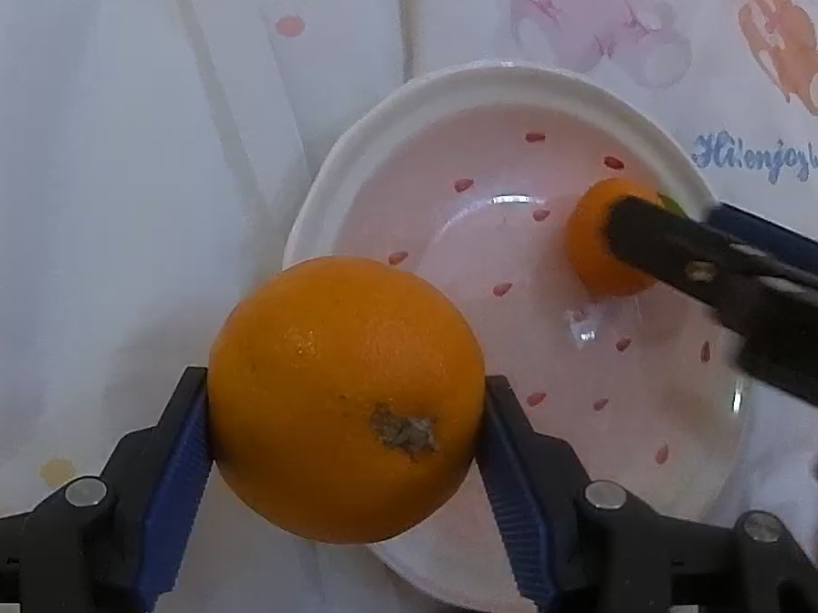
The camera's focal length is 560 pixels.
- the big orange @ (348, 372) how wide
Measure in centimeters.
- Roughly 5.2 centimeters
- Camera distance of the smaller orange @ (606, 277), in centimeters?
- Roughly 19.3 centimeters
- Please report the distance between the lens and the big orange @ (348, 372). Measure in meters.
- Roughly 0.096 meters
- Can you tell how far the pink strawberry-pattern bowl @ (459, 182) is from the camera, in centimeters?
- Roughly 20.6 centimeters
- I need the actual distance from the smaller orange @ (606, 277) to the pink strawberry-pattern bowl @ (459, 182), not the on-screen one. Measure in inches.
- Roughly 2.6 inches
